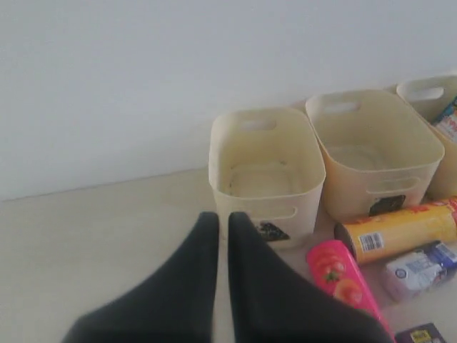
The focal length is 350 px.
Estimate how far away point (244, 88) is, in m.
0.665
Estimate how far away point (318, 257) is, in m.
0.514
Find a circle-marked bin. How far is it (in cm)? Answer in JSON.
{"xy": [383, 155], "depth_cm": 72.4}
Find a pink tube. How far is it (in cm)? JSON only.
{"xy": [335, 271], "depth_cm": 48.6}
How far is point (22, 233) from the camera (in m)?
0.681
